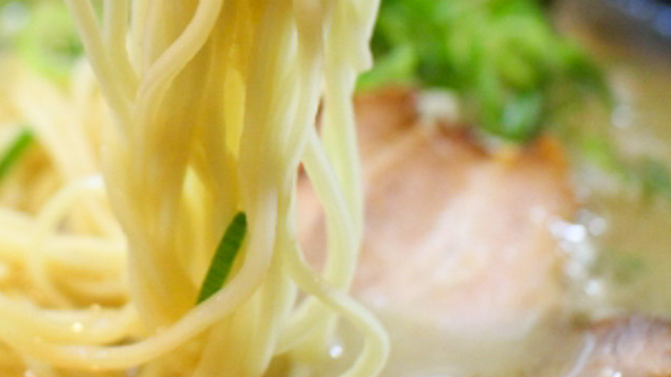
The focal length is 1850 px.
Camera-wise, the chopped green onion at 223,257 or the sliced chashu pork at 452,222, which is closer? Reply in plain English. Looking at the chopped green onion at 223,257 and the sliced chashu pork at 452,222, what sits nearer the lens is the chopped green onion.
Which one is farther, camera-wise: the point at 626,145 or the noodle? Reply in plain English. Of the two, the point at 626,145 and the noodle, the farther is the point at 626,145.
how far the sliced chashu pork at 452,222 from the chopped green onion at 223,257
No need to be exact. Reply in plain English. Going straight from the sliced chashu pork at 452,222 to the chopped green onion at 223,257 covers 87 mm.
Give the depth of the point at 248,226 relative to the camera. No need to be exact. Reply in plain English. The point at 248,226 sits 269 mm from the camera.
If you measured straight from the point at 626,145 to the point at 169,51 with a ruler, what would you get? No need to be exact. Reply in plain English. The direct distance between the point at 626,145 and the point at 169,51 works out to 163 mm.
